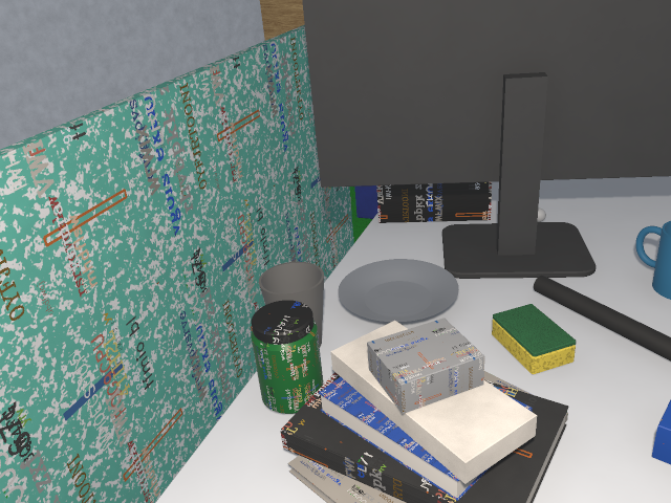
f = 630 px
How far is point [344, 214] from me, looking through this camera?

166.9 cm.

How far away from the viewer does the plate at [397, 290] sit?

91.2 cm.

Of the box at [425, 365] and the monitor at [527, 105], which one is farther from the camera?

The monitor.

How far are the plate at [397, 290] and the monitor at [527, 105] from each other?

31.4 cm.

